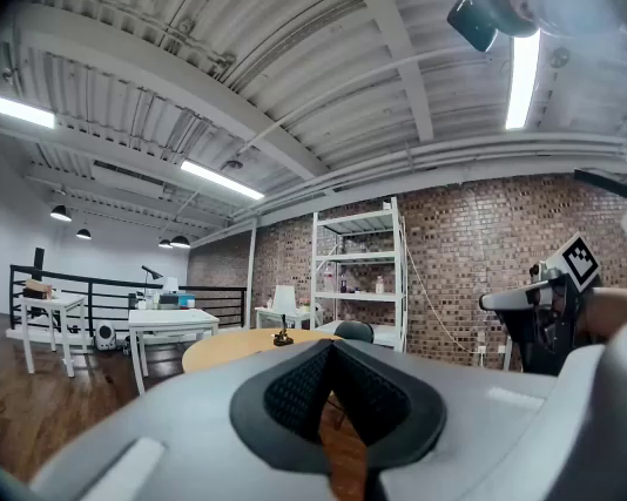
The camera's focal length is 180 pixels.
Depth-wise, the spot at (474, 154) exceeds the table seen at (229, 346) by 0.43m.
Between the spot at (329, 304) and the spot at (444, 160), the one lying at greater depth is the spot at (329, 304).
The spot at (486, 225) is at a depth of 1.46m.
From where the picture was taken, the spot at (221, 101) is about 1.29m away.
